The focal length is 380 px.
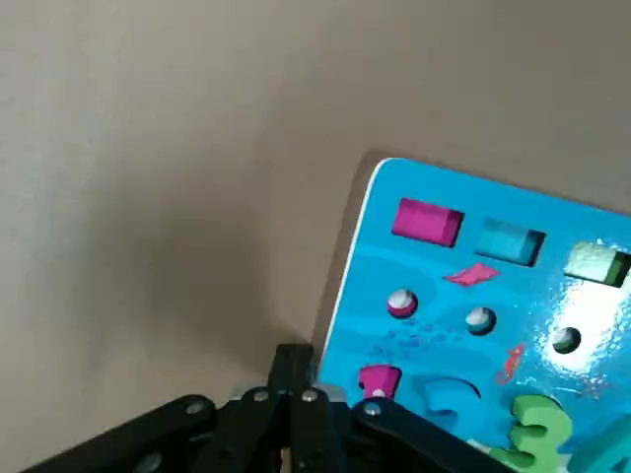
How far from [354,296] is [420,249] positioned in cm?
3.0

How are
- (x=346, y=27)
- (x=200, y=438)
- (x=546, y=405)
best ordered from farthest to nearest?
1. (x=546, y=405)
2. (x=346, y=27)
3. (x=200, y=438)

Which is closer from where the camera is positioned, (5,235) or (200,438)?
(200,438)

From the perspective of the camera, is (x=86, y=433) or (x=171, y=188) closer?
(x=171, y=188)

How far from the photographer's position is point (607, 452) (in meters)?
0.159

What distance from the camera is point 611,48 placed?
13.5 centimetres

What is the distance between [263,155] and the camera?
14.0 centimetres

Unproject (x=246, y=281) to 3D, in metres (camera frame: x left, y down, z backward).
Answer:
(0.027, 0.015, -0.150)

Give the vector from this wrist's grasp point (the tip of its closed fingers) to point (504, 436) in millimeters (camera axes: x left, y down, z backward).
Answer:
(-87, 32, -4)

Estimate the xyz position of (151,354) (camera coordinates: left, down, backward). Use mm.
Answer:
(68, 46, -156)

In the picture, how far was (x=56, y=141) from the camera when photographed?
137mm

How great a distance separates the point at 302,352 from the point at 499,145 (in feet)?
0.347

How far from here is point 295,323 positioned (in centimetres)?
15.4

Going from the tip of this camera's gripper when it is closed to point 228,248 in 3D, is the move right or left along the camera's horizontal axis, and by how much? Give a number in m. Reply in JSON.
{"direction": "left", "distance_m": 0.026}

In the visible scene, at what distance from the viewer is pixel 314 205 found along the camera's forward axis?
5.67 inches

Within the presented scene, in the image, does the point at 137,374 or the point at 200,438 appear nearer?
the point at 200,438

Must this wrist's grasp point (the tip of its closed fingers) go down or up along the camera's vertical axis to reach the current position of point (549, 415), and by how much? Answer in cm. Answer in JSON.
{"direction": "down", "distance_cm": 1.9}

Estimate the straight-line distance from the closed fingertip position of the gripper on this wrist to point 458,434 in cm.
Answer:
7.3

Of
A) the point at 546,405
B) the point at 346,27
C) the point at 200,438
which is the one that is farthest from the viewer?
the point at 546,405

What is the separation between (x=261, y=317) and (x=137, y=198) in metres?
0.066

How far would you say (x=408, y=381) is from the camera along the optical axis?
0.153 metres

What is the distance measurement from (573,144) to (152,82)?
0.155 meters

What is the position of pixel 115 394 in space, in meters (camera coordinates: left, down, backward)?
(0.085, 0.064, -0.160)

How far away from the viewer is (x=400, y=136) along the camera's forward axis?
0.457ft

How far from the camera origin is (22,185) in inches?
5.51

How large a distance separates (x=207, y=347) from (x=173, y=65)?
4.23 inches
